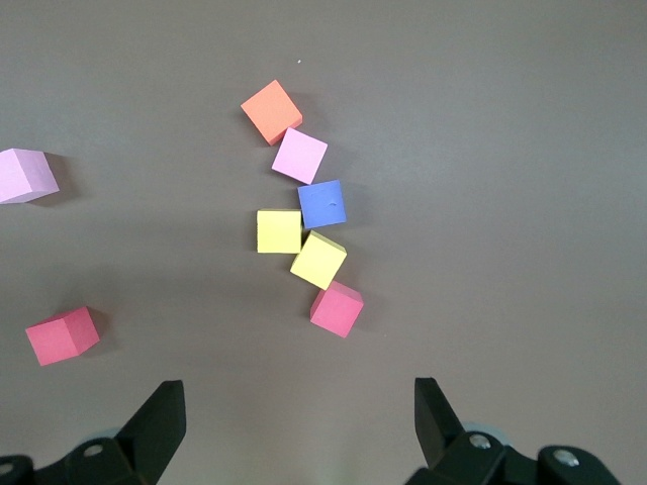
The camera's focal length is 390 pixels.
TCP to the orange block at [270, 108], side/vertical/depth components?
Left: 60 mm, then up: 199 mm, then forward: 387 mm
what's the side-to-side gap from the fingers to the yellow cube at [319, 258]
Right: 6 mm
remaining gripper advance to the yellow cube at [319, 258]?
~400 mm
